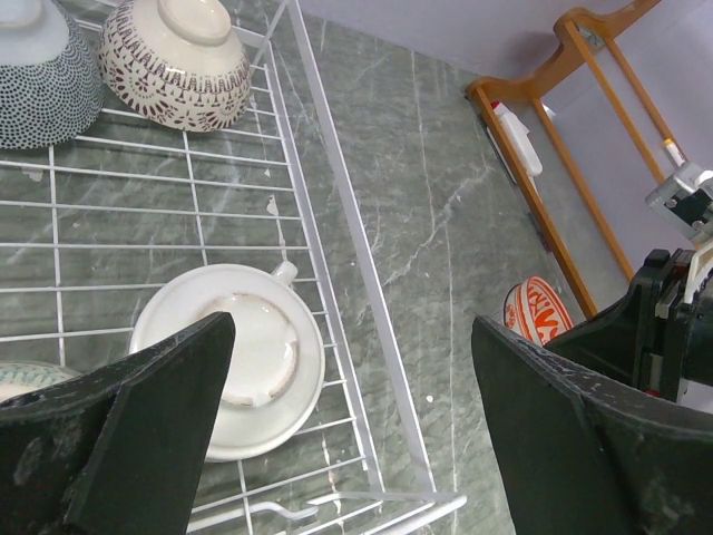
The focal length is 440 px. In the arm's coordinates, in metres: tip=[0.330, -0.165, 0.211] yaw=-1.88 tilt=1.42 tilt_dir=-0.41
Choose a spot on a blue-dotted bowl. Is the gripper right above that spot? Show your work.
Blue-dotted bowl: pixel (20, 378)
Spot straight below the gripper: (258, 389)
Gap right in the image: about -0.102 m
Gap up in the image: about -0.006 m (as if seen from straight overhead; perspective puts the point's pixel above the landing spot)
Image right, in the arm's axes = (cos(yaw), sin(yaw)) = (cos(-1.88), sin(-1.88)) = (-0.304, -0.953)
Image up, in the arm's axes = (-sin(yaw), cos(yaw)) = (0.953, -0.304)
Move = gap right * image right + gap up * image up = -0.102 * (-0.304, -0.953) + (-0.006) * (0.953, -0.304) = (0.025, 0.099) m
New position = tip + move = (0.330, -0.165) + (0.025, 0.099) = (0.355, -0.066) m
Distance to move = sqrt(0.025^2 + 0.099^2) = 0.102 m
Lined up (within 0.02 m)? 0.102 >= 0.02, so no
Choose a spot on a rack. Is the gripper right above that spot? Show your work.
Rack: pixel (137, 203)
Spot straight below the gripper: (258, 389)
Gap right in the image: about -0.082 m
Gap up in the image: about 0.151 m
Image right, in the arm's axes = (cos(yaw), sin(yaw)) = (cos(-1.88), sin(-1.88)) = (-0.304, -0.953)
Image up, in the arm's axes = (-sin(yaw), cos(yaw)) = (0.953, -0.304)
Move = gap right * image right + gap up * image up = -0.082 * (-0.304, -0.953) + 0.151 * (0.953, -0.304) = (0.169, 0.032) m
New position = tip + move = (0.330, -0.165) + (0.169, 0.032) = (0.499, -0.133) m
Distance to move = sqrt(0.169^2 + 0.032^2) = 0.172 m
Lined up (within 0.02 m)? 0.172 >= 0.02, so no
